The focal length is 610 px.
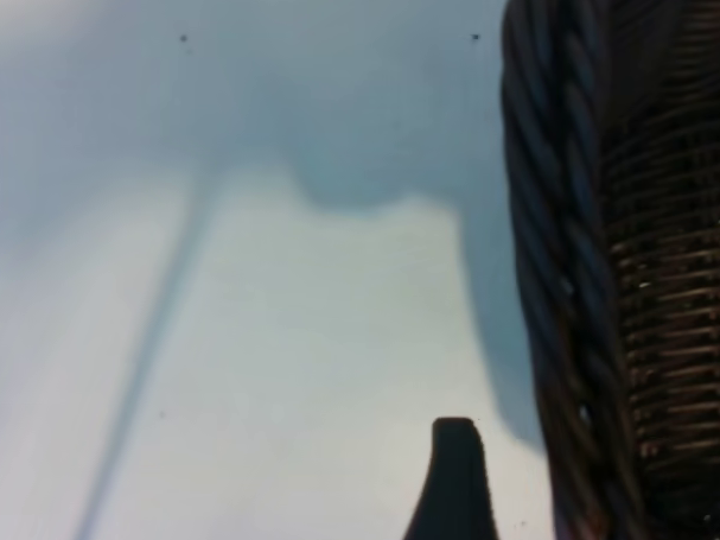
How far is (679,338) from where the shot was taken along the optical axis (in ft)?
0.631

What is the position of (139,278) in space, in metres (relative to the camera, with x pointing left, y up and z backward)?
(0.074, -0.003, -0.207)

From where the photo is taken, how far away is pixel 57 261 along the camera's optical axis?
0.209 meters

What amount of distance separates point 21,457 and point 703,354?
0.232m

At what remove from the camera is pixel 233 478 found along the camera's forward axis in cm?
21.6

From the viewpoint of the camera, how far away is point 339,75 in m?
0.189

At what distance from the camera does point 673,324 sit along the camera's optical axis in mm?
192

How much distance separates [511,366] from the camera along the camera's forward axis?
0.199m

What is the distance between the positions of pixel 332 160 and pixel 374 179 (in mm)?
14

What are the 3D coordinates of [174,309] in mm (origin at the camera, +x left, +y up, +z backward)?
(62, -13, -208)

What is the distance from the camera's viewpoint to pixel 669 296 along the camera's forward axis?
191mm

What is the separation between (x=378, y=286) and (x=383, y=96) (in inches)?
2.36

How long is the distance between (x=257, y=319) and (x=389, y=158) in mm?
69

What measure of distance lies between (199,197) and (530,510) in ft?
0.494

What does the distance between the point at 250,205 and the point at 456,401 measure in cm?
9.3

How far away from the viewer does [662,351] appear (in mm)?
193

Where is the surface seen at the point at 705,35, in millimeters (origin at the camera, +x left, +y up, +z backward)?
(-101, 69, -177)

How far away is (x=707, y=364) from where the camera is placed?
0.632 ft
